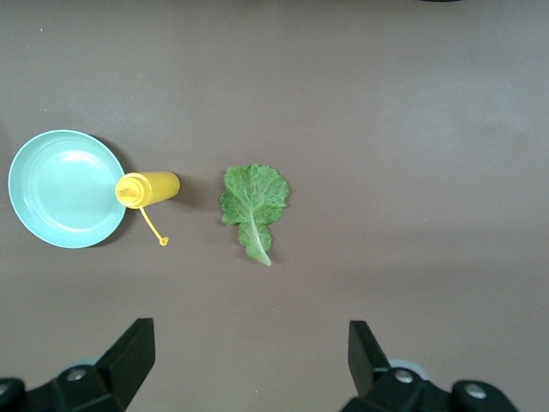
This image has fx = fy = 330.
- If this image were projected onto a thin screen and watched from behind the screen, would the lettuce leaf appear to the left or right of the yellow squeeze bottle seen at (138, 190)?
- Left
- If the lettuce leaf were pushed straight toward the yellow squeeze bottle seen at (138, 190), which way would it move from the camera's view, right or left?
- Left
